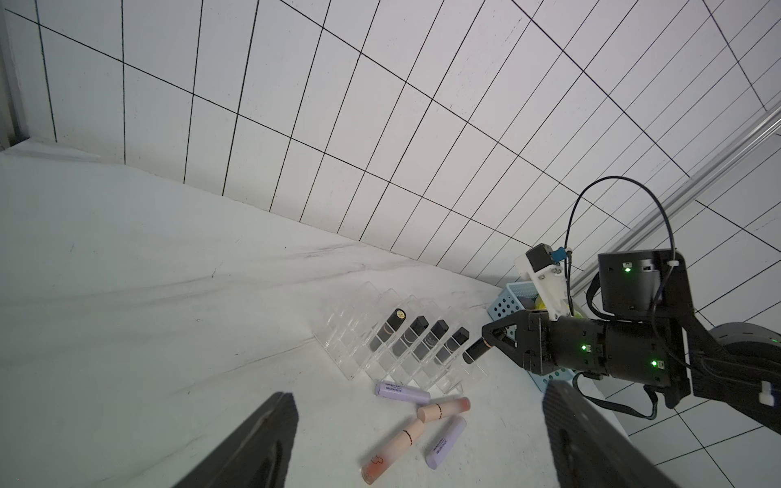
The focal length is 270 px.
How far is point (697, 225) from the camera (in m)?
0.641
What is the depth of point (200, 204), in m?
0.431
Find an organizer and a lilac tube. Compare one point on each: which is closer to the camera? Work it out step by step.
Organizer: pixel (370, 307), depth ≈ 46.5 cm
Lilac tube: pixel (443, 446), depth ≈ 35.6 cm
Compare the depths: 35.6 < 46.5
Answer: lilac tube
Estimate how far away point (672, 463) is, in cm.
57.0
